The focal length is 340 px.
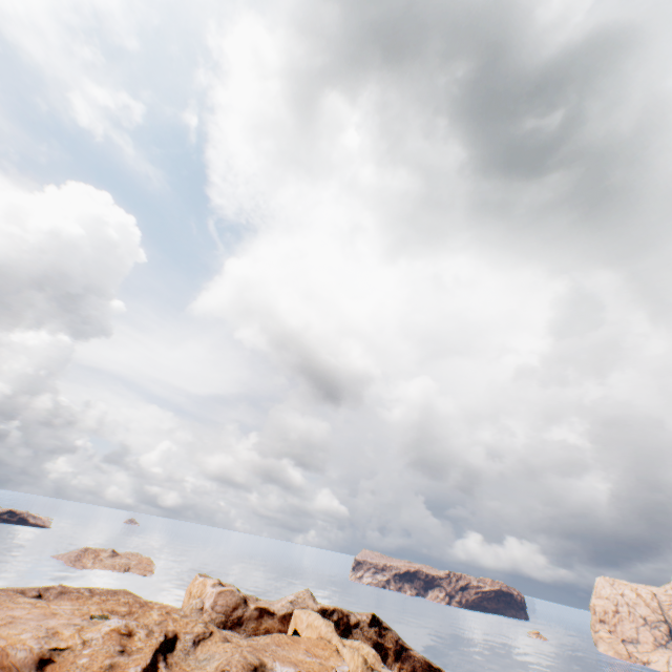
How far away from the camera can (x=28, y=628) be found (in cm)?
2959

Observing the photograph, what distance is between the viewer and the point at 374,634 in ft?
215

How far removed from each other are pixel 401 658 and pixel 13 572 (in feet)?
297

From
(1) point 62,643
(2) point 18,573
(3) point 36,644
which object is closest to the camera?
(3) point 36,644

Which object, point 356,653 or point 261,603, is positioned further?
point 261,603

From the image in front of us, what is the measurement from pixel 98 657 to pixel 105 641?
121 inches

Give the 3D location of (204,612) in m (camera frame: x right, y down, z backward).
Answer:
(-21.44, 45.01, -54.66)

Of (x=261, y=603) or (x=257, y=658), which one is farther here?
(x=261, y=603)

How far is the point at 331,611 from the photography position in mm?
64375

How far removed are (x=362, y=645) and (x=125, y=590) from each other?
40.7 meters

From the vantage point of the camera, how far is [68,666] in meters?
26.6

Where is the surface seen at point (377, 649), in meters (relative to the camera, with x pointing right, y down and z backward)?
(7.91, 59.76, -64.06)

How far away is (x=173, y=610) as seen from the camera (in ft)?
186

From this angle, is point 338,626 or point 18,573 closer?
point 338,626

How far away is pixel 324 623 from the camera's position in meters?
53.5

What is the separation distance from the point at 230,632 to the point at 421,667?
145 feet

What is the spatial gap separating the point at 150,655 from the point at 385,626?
5712 cm

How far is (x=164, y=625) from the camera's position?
116 feet

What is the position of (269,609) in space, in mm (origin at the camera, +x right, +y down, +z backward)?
(-11584, 47521, -58375)

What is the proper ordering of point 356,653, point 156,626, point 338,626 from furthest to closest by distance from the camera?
point 338,626 > point 356,653 > point 156,626

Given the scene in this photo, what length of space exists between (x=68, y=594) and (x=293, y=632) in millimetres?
35436

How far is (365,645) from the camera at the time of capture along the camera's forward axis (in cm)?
5362

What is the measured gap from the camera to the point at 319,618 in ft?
182
